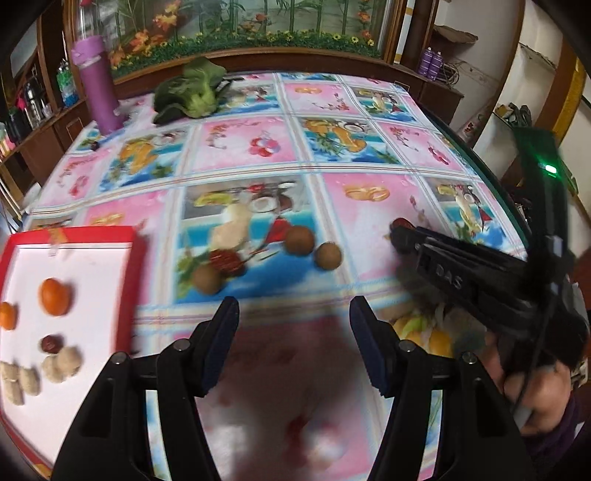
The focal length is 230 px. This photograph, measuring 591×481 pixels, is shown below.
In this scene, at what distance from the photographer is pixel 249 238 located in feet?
0.613

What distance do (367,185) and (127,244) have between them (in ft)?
0.814

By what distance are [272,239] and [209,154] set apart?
148 millimetres

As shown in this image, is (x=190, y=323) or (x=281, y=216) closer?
(x=190, y=323)

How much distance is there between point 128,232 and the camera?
0.497 feet

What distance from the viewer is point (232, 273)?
0.161m

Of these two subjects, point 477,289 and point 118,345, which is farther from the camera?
point 118,345

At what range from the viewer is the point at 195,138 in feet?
0.879

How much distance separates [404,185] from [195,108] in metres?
0.315

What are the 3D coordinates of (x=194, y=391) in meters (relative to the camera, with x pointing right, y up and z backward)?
(-0.034, -0.051, -0.061)

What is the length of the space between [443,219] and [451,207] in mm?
35

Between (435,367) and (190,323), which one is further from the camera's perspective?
(190,323)

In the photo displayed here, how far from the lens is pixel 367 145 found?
0.935 ft

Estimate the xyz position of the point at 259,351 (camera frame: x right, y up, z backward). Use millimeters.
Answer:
(-22, -72, -138)

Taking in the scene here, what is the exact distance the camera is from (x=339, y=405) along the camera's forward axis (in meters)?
0.120

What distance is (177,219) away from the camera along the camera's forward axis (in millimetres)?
192

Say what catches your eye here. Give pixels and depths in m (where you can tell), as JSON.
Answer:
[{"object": "date", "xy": [403, 223]}, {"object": "green leafy vegetable", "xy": [191, 93], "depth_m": 0.258}, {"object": "red tray", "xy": [125, 236], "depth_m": 0.155}, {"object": "purple bottle", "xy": [98, 86]}]

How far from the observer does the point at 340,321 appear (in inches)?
6.06
